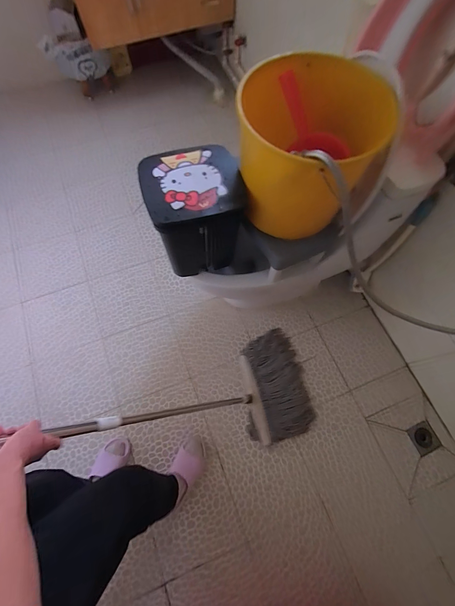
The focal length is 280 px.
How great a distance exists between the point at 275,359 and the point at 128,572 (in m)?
0.906

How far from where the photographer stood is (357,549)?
103.6cm

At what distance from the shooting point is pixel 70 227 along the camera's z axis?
1461 millimetres

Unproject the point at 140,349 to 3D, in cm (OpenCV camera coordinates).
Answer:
(-38.4, 20.6, 123.6)

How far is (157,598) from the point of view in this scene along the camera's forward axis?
951 millimetres

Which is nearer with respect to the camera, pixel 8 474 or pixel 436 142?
pixel 8 474

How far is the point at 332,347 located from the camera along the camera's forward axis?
1273 mm

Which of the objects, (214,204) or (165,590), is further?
(165,590)

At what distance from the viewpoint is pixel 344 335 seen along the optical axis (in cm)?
129.2

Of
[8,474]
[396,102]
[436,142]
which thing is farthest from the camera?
[436,142]

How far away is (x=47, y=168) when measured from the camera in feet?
5.488

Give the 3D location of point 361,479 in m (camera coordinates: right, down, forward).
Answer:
(0.541, 0.715, 1.138)

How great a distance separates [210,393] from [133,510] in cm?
58.0

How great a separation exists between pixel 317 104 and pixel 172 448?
1204 millimetres

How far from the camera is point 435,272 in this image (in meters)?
1.054

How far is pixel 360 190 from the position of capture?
0.696 metres

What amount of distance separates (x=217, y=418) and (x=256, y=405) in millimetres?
170

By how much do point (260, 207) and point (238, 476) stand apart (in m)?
0.988

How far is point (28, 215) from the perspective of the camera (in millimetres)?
1502

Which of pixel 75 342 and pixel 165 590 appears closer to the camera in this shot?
pixel 165 590

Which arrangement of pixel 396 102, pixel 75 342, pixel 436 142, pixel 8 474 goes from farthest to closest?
pixel 75 342
pixel 436 142
pixel 396 102
pixel 8 474

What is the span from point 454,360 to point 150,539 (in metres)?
1.357

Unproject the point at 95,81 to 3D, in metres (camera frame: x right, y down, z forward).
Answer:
(-0.842, -1.414, 1.793)
